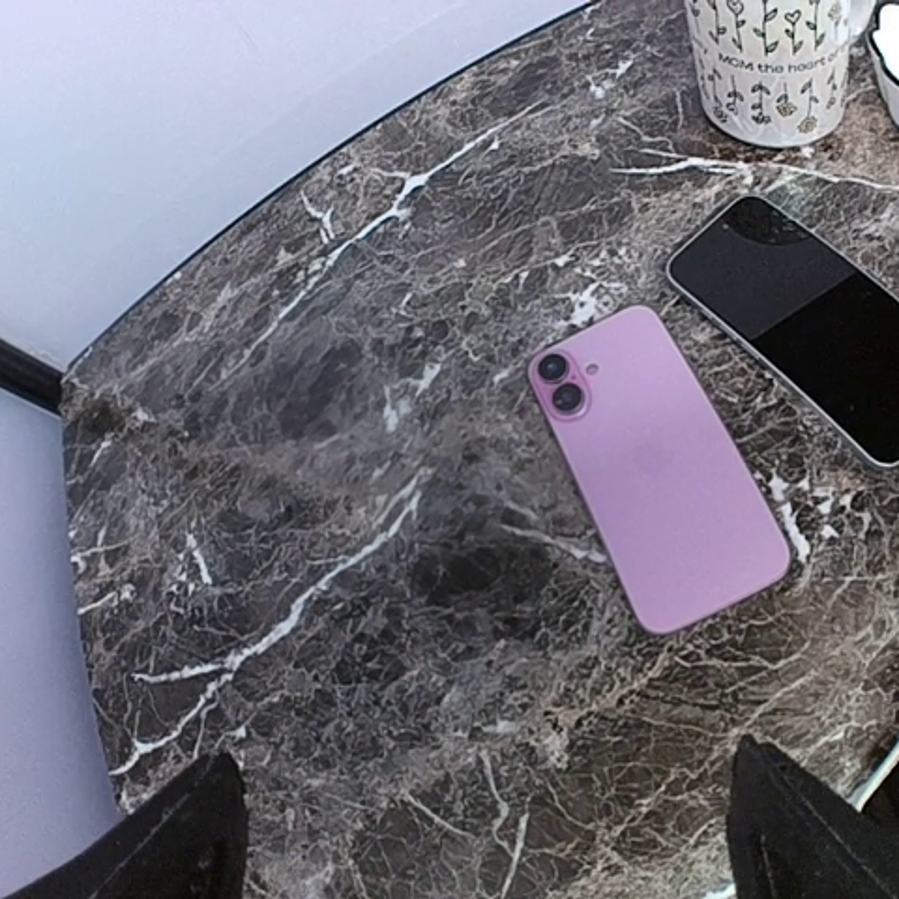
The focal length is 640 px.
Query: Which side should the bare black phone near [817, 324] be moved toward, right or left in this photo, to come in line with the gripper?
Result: left
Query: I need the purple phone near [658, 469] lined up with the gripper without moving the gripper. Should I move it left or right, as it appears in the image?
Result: left
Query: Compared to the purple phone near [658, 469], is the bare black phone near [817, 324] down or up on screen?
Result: up
